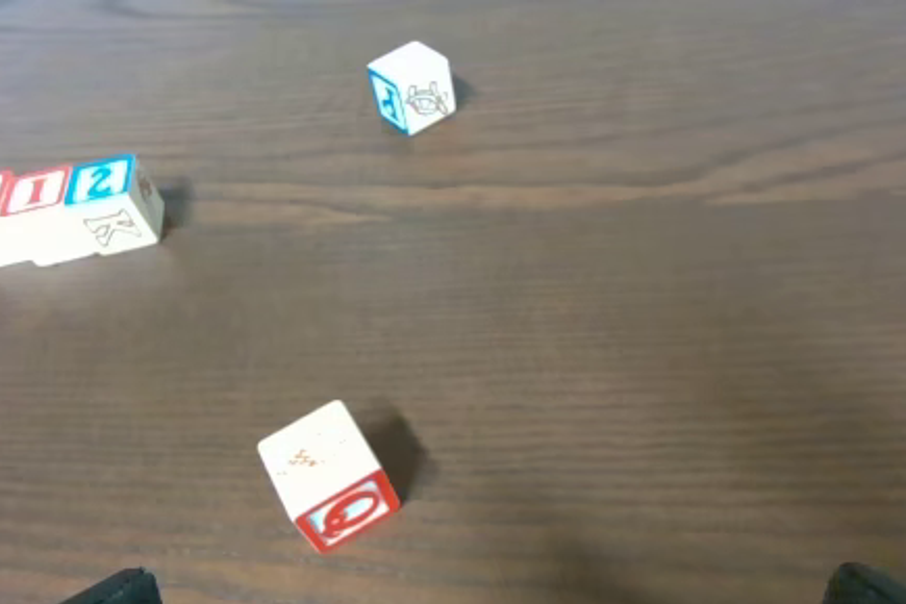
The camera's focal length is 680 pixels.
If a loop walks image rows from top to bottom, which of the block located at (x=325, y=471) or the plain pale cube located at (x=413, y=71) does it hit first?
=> the plain pale cube
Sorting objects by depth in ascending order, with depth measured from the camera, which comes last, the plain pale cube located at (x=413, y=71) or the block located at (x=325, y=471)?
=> the plain pale cube
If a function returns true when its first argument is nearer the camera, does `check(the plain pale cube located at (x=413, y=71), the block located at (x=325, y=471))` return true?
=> no
